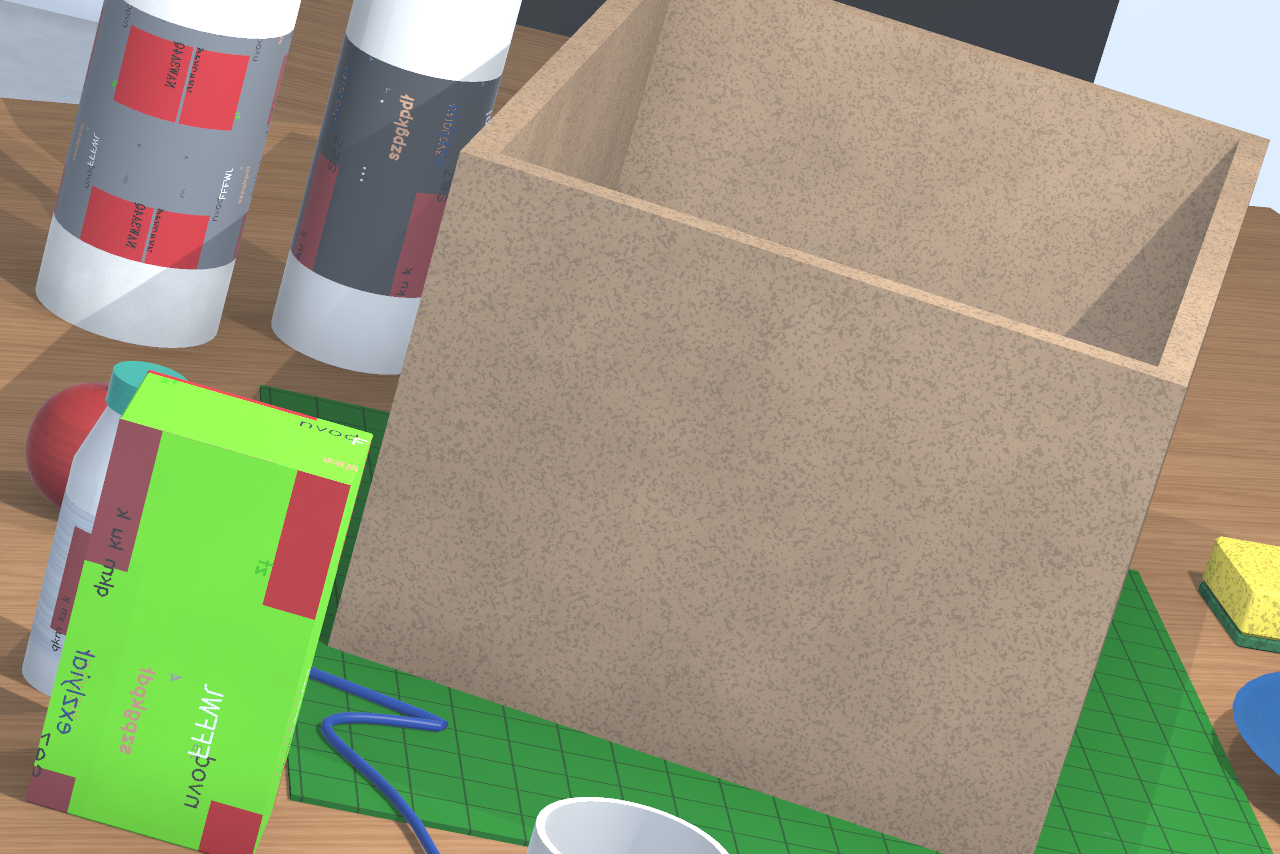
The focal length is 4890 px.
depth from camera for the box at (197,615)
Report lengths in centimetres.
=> 177 centimetres or so.
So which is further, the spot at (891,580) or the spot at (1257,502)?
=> The spot at (1257,502) lies farther out.
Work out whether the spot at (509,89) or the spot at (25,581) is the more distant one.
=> That's the spot at (509,89).
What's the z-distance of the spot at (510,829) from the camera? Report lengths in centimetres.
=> 189 centimetres or so.
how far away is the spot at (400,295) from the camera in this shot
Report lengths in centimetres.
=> Close to 230 centimetres.
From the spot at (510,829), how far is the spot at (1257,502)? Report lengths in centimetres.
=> They're about 71 centimetres apart.
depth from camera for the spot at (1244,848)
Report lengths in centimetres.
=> About 206 centimetres from the camera.
